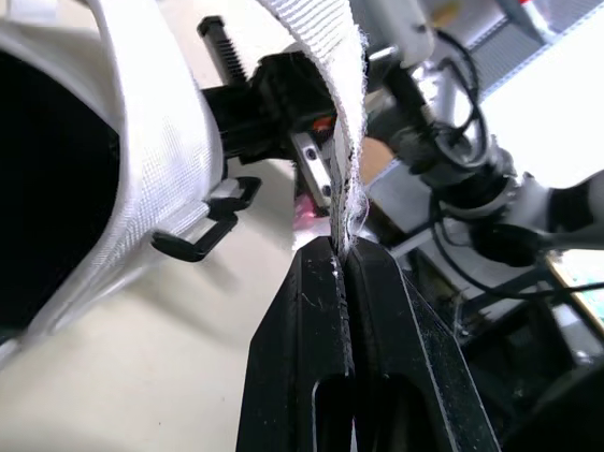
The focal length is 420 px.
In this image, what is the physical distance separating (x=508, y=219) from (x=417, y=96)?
0.215 meters

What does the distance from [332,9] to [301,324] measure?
0.055 m

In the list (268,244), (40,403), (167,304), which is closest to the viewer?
(40,403)

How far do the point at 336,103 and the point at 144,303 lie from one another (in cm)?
13.7

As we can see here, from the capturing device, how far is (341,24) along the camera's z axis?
0.076m

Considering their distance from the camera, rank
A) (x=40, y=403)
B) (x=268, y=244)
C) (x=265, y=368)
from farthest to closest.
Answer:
1. (x=268, y=244)
2. (x=40, y=403)
3. (x=265, y=368)

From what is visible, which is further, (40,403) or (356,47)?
(40,403)

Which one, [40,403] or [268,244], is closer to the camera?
[40,403]

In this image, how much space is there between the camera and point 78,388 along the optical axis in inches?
5.49

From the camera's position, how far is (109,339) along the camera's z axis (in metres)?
0.157

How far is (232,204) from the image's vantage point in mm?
168

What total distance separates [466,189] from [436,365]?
0.311 metres

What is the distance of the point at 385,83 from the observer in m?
0.189

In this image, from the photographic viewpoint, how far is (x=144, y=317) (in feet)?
0.579

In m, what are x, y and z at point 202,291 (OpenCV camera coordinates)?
(-0.050, 0.033, 0.212)

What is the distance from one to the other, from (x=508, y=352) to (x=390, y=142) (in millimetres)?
333

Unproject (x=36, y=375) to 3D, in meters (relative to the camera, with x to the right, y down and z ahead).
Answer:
(-0.083, 0.046, 0.130)

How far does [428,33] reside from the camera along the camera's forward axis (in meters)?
0.174

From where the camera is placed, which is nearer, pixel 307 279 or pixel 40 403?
pixel 307 279

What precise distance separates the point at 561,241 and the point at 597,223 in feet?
0.097

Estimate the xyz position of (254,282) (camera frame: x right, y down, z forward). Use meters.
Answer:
(-0.028, 0.033, 0.248)

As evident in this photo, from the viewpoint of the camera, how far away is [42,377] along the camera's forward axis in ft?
0.430

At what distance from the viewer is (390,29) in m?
0.176
